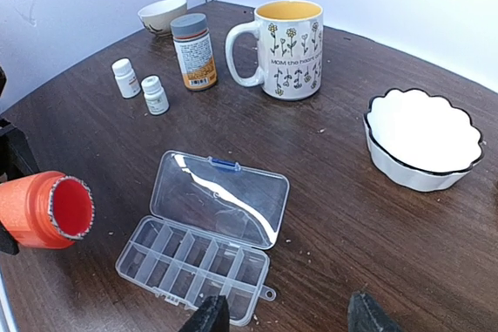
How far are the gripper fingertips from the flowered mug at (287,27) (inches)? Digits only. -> 11.8
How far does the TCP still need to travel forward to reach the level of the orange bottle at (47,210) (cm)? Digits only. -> 4.7
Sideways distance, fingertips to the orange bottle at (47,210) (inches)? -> left: 5.6
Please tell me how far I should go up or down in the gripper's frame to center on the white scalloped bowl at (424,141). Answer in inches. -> down: 1.3
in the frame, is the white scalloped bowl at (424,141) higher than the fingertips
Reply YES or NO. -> YES
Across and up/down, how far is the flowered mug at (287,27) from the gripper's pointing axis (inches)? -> right: 0.1 / up: 3.5
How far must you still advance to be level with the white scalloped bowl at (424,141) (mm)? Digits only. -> 242
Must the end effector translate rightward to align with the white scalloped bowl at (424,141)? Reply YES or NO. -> YES
